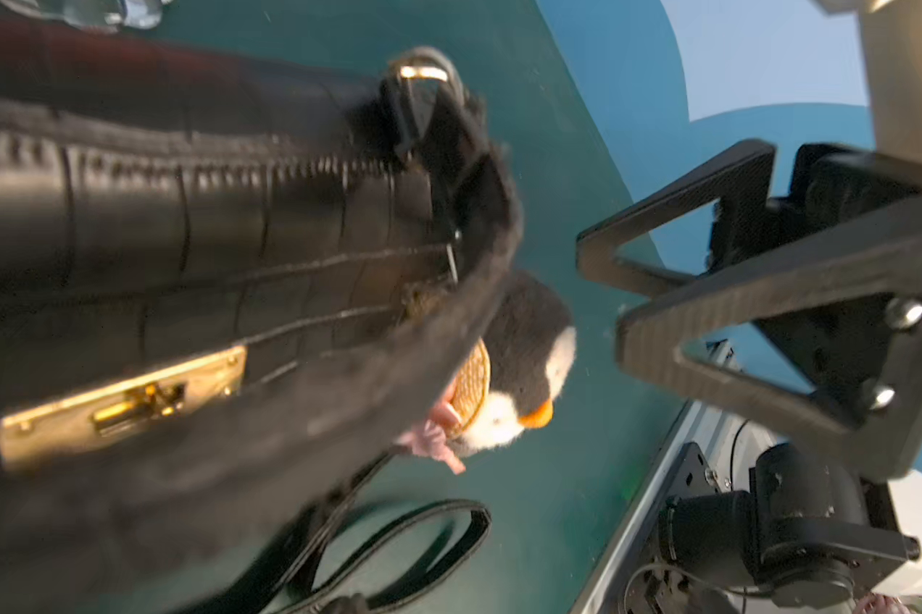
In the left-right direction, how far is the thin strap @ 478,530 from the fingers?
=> 3 centimetres to the left.
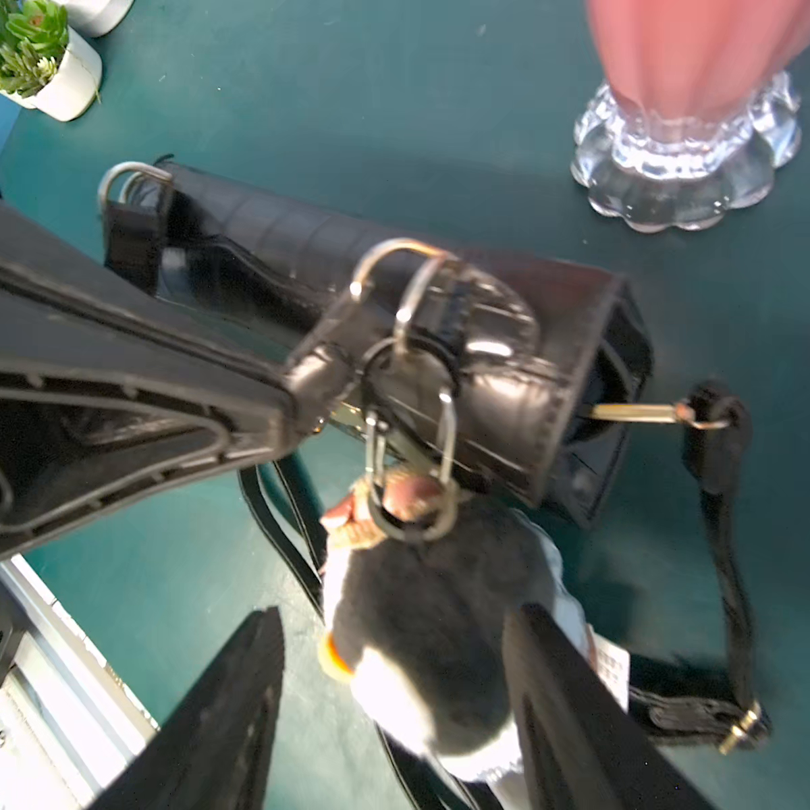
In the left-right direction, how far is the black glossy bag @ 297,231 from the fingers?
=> 3 centimetres to the left.
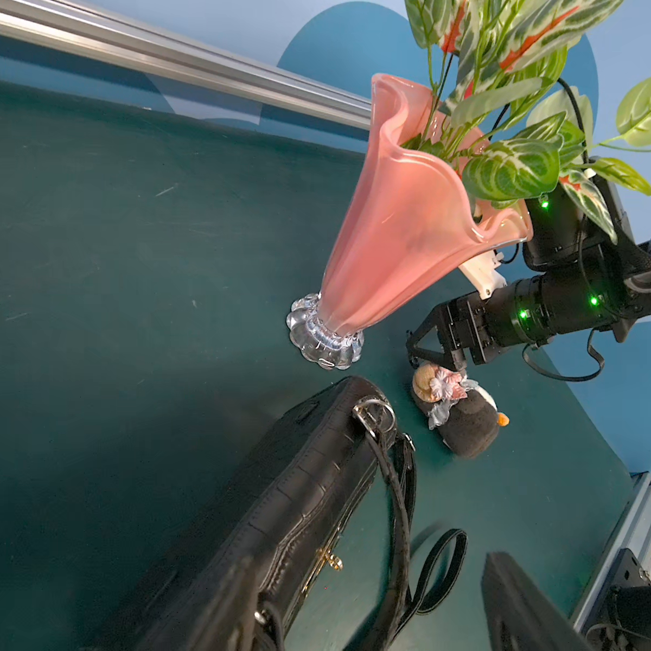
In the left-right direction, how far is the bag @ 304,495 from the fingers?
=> 4 centimetres to the left.
